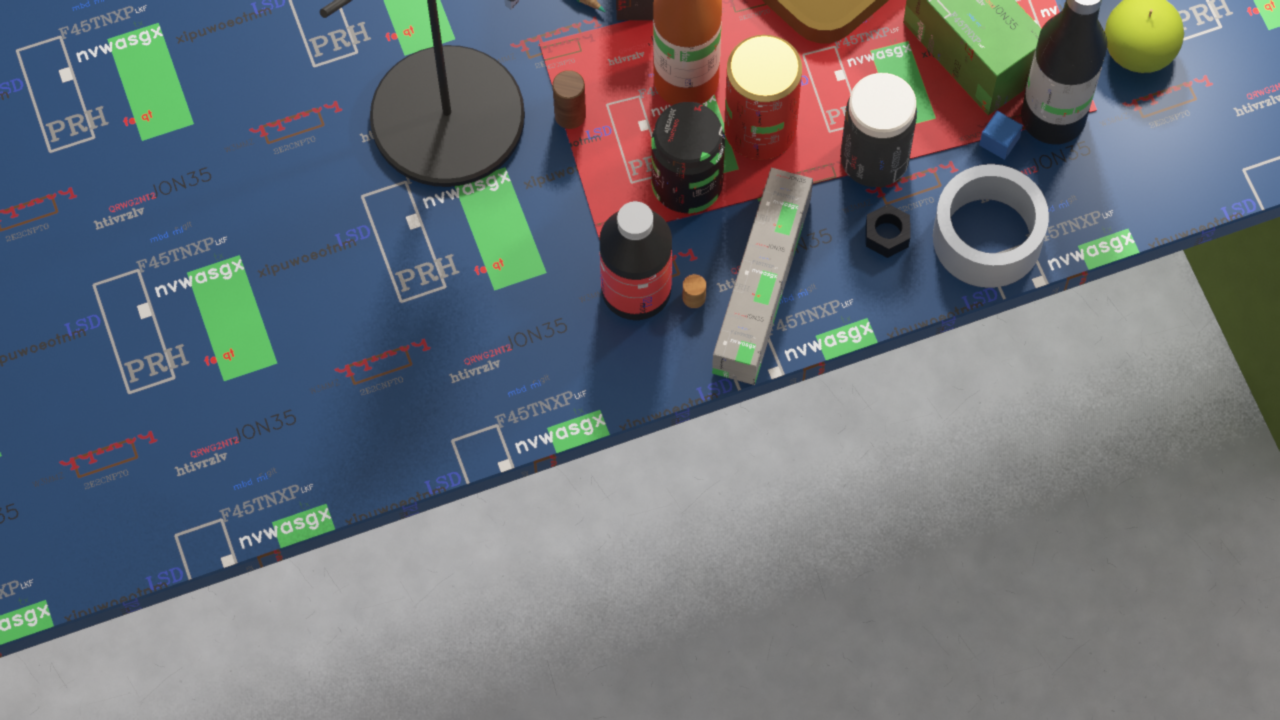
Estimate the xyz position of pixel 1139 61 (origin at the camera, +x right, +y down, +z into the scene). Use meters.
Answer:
(0.451, -0.269, 2.758)

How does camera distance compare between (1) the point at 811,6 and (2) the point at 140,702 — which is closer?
(1) the point at 811,6

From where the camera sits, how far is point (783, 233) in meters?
2.691

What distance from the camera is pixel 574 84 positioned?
2.728 meters

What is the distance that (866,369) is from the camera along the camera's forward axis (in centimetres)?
362.6

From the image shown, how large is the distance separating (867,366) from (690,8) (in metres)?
1.062

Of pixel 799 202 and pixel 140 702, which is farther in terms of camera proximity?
pixel 140 702

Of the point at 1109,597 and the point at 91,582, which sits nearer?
the point at 91,582

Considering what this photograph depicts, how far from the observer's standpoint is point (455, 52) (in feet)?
9.176

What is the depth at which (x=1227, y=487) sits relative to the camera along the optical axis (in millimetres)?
3566

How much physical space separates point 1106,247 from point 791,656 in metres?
0.908

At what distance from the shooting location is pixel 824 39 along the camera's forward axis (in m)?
2.805

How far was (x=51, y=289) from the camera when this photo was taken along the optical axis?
2.723 metres

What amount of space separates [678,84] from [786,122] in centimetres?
10.9

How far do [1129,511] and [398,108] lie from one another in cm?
118.1

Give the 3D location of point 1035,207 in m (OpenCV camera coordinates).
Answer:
(0.349, -0.135, 2.696)

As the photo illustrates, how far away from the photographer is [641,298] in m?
2.665
